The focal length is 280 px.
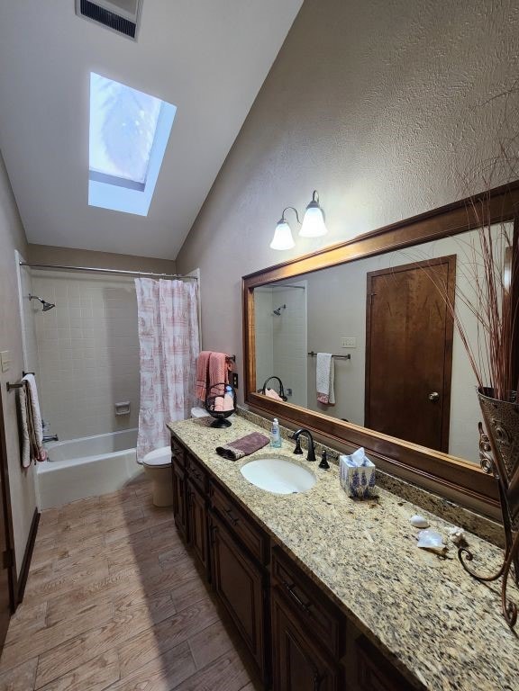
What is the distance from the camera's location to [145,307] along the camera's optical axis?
265 centimetres

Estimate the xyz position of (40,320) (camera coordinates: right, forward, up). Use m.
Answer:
(-2.22, 2.81, 0.25)

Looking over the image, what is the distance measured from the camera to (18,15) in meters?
1.33

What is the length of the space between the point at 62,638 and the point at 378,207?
7.97ft

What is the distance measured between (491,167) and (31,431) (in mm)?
2640

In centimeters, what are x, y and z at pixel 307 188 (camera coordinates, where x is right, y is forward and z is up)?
(25, 145, 82)

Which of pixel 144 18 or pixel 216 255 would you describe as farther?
pixel 216 255

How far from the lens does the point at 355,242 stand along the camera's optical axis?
120 cm

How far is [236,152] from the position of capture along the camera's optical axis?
2064 millimetres

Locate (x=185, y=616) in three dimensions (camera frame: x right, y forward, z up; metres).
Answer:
(-0.38, 1.42, -1.39)

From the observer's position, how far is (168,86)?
1720 mm

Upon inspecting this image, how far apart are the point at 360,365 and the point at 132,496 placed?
2360 mm

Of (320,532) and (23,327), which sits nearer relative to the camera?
(320,532)

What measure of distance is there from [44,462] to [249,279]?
2.38 metres

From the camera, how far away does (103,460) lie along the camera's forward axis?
248 cm

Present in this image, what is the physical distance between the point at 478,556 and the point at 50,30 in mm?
2820

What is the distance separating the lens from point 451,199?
0.90 metres

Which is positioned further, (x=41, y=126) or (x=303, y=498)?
(x=41, y=126)

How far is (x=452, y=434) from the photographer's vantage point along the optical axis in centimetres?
95

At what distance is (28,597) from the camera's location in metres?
1.53

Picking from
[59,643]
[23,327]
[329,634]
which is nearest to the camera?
[329,634]

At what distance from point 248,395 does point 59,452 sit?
224 centimetres

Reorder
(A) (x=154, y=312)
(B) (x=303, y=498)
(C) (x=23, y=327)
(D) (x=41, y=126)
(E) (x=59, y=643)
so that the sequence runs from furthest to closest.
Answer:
(A) (x=154, y=312) > (C) (x=23, y=327) > (D) (x=41, y=126) > (E) (x=59, y=643) > (B) (x=303, y=498)
